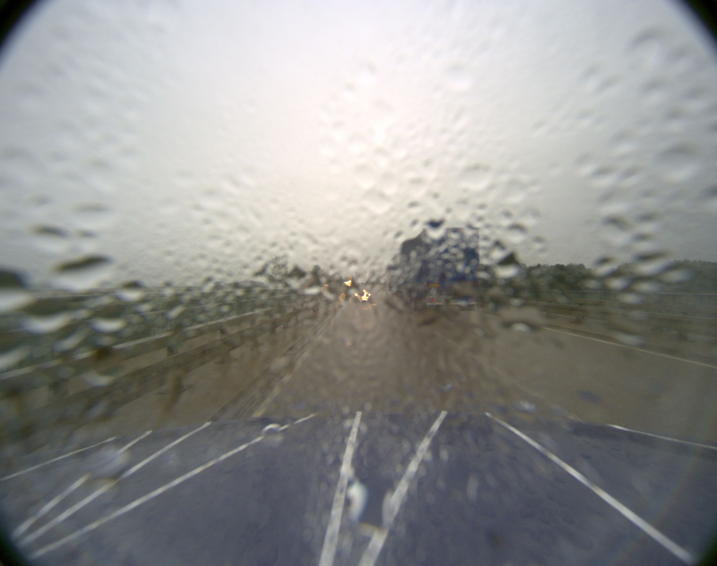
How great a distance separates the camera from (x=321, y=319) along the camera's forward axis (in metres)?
11.8

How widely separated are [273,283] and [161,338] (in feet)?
95.7

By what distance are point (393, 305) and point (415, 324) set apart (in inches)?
395

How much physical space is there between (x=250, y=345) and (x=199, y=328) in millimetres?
3924

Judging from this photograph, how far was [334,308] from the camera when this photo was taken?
17657 mm

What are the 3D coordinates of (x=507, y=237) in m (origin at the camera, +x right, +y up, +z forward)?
(5.70, 1.85, 9.71)

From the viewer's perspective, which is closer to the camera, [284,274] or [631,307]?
[631,307]

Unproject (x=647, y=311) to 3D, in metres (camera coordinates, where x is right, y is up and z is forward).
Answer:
(7.22, -0.65, 6.31)

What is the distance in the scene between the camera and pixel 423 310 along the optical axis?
1245 cm

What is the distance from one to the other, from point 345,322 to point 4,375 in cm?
884

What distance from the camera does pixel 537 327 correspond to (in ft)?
29.6

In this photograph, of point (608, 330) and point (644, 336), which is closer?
point (644, 336)

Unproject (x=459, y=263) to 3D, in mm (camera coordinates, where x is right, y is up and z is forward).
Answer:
(4008, 886, 10171)

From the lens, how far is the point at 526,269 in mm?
9581

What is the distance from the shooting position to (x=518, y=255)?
9.63m

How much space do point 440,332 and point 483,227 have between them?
4904 millimetres

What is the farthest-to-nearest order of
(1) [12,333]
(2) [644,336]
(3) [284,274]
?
(3) [284,274], (2) [644,336], (1) [12,333]

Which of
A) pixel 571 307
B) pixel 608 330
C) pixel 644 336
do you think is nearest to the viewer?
pixel 644 336

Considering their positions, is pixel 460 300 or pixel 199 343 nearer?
pixel 199 343

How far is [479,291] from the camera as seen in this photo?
10.2 meters

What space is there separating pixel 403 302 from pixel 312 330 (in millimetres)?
9660

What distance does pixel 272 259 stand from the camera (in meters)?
34.9

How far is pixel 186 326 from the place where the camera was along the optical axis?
24.5 ft
